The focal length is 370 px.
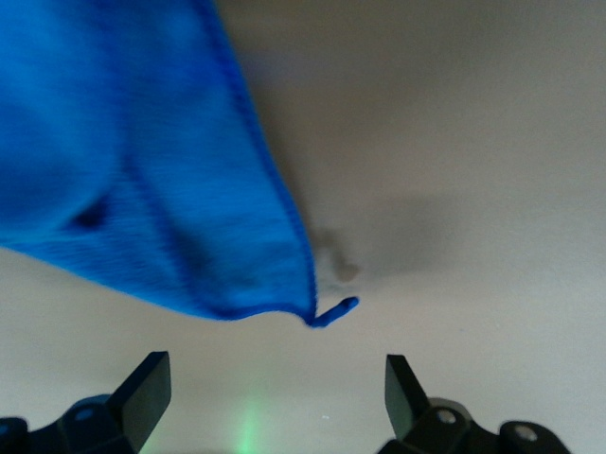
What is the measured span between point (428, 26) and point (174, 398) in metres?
0.328

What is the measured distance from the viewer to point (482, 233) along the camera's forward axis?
0.560ft

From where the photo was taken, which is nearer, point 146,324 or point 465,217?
point 465,217

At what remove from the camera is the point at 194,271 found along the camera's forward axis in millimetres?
180

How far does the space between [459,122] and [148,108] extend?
109mm

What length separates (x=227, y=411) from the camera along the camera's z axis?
33.5 cm

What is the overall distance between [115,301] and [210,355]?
7.9cm

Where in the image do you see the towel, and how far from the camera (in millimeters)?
[143,170], 140 millimeters

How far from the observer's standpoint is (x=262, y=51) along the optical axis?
0.114 meters

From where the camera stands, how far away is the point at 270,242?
0.169 meters

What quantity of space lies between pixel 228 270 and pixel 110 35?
4.31 inches

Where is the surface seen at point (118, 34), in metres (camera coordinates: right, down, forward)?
(-0.055, -0.058, 0.108)

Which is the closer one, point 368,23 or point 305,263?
point 368,23

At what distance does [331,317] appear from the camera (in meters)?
0.197

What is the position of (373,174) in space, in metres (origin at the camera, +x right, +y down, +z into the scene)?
(0.027, -0.022, 0.147)

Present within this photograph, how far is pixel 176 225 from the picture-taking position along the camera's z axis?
0.161 metres

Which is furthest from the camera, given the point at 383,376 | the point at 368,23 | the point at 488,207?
the point at 383,376

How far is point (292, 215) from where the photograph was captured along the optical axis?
15.7 cm
